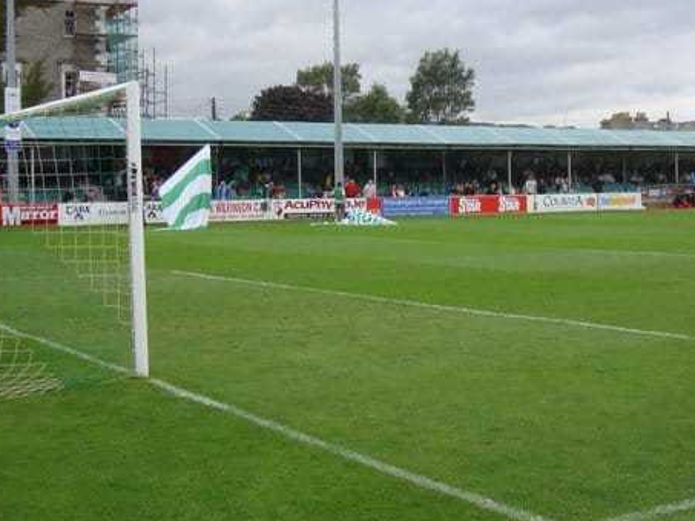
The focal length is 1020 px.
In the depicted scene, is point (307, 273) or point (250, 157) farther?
point (250, 157)

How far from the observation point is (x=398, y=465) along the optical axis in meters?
6.40

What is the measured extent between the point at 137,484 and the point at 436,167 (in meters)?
53.9

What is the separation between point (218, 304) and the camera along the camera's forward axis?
14.9 m

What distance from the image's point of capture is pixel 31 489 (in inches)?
241

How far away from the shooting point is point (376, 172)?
2247 inches

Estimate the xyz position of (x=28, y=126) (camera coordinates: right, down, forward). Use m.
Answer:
(-5.11, -2.16, 16.71)

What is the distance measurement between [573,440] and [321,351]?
4127 mm

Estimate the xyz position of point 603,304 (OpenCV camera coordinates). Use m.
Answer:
(3.54, 0.61, 13.99)

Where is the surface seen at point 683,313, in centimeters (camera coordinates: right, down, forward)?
(431, 68, 1293)

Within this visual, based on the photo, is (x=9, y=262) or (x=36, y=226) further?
(x=36, y=226)

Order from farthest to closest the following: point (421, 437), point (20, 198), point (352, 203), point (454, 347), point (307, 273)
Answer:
point (352, 203) > point (20, 198) > point (307, 273) > point (454, 347) > point (421, 437)

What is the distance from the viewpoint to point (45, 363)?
33.7 feet

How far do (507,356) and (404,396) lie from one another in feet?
6.64

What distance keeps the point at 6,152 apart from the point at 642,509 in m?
28.5

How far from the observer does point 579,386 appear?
8578mm

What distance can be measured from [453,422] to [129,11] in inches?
2437

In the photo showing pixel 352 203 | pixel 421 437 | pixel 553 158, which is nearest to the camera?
pixel 421 437

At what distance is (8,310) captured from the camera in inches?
575

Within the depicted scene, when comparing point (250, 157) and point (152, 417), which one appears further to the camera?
point (250, 157)

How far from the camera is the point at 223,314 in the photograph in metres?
13.7

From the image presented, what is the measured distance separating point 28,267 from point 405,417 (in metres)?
15.6

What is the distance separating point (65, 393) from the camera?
8789 millimetres
